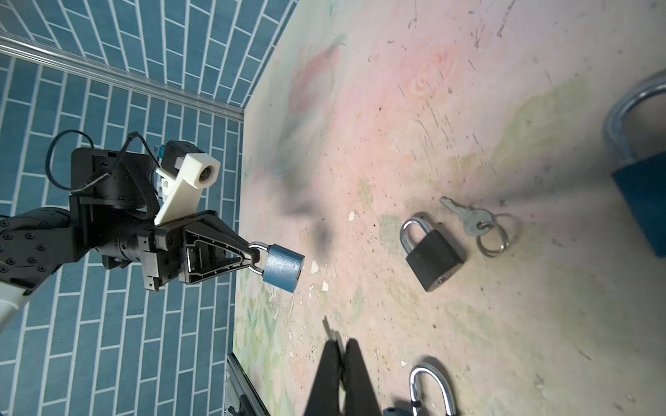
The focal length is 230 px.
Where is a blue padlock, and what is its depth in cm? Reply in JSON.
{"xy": [281, 275], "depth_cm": 24.4}
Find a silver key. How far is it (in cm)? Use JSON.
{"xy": [472, 217], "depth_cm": 15.2}
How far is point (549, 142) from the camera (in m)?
0.125
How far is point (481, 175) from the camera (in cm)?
15.2
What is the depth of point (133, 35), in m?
0.530
